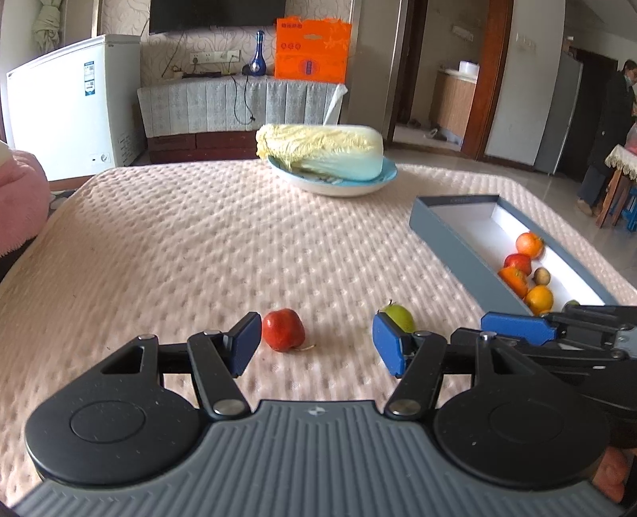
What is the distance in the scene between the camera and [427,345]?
94 mm

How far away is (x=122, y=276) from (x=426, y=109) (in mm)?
3825

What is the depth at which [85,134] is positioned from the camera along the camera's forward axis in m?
1.195

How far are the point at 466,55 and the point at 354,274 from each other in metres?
3.978

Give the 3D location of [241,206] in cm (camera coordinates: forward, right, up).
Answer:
(37.4, -9.9, 5.5)

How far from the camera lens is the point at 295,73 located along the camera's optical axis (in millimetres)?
1484

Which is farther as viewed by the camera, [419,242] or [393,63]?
[393,63]

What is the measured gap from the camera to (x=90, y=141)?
1232 mm

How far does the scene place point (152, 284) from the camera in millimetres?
248

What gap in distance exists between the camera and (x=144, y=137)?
174.0 cm

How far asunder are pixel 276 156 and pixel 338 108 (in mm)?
1367

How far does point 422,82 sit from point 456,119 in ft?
2.251

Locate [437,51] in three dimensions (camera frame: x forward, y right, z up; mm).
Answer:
(2789, 1453, 2397)

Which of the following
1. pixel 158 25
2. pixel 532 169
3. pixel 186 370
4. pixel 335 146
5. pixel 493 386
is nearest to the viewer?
pixel 493 386

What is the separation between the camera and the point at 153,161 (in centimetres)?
163.3

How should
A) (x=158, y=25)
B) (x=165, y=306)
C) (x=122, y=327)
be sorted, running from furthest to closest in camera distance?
(x=158, y=25) > (x=165, y=306) > (x=122, y=327)

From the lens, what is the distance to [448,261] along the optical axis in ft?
1.004

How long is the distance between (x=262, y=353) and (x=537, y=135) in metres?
3.447

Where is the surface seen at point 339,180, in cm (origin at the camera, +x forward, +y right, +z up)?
(45.1, 3.4, 10.7)

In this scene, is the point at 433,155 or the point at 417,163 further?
the point at 433,155

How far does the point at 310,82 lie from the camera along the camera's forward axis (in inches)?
58.69

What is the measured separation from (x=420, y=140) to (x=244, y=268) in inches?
114.24

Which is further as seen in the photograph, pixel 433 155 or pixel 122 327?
pixel 433 155
